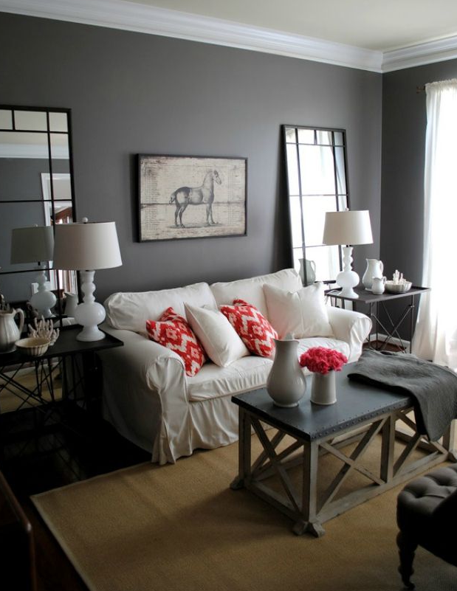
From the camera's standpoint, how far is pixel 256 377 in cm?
349

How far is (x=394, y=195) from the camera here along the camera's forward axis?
5.35 m

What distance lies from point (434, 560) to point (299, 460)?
0.91 metres

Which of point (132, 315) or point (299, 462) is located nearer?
point (299, 462)

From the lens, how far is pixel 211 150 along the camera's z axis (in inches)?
169

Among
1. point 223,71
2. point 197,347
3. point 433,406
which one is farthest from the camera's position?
point 223,71

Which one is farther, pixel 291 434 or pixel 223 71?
pixel 223 71

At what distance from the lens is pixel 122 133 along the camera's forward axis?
3864 millimetres

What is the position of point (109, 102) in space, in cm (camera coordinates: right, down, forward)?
(-81, -132, 379)

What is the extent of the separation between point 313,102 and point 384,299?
6.01ft

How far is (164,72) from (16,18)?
1.04 m

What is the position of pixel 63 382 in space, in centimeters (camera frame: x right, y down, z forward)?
(-116, 61, 389)

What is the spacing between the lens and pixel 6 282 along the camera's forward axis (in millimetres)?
3495

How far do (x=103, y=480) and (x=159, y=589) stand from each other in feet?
3.00

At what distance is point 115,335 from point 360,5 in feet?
9.27

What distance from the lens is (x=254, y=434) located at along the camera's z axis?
3.55 metres

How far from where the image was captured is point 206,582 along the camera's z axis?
223 cm

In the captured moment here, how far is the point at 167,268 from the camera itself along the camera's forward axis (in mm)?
4202

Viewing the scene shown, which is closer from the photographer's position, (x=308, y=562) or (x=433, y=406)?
(x=308, y=562)

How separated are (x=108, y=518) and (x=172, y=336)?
3.79ft

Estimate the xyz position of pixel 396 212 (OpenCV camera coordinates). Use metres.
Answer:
(1.62, -0.80, 5.36)

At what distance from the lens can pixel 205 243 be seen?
4.36 meters

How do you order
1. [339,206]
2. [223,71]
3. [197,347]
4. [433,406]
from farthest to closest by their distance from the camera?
[339,206], [223,71], [197,347], [433,406]
